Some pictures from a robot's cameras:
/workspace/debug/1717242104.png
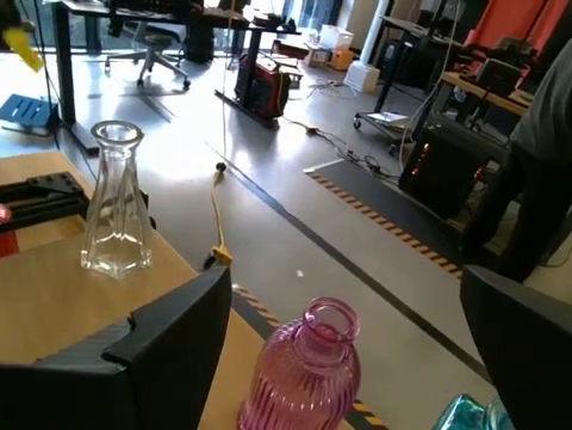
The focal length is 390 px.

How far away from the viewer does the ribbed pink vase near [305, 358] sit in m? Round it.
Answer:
0.2 m
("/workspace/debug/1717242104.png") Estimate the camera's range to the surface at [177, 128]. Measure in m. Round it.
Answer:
2.8 m
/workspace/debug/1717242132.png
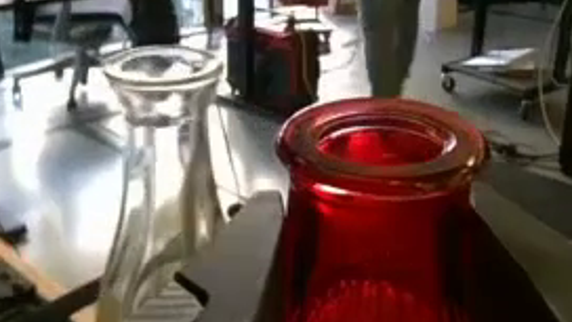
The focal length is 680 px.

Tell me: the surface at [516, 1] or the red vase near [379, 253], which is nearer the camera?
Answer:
the red vase near [379, 253]
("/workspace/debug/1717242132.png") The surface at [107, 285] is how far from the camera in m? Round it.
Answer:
0.2 m
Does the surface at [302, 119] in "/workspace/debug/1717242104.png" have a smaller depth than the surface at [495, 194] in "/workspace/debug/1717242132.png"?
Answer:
no
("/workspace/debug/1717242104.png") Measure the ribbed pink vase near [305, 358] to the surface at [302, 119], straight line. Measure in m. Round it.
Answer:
3.4 m
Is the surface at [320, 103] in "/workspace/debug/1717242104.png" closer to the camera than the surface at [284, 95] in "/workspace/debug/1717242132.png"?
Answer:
no
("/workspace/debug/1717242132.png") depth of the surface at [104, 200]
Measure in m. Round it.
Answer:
2.5 m
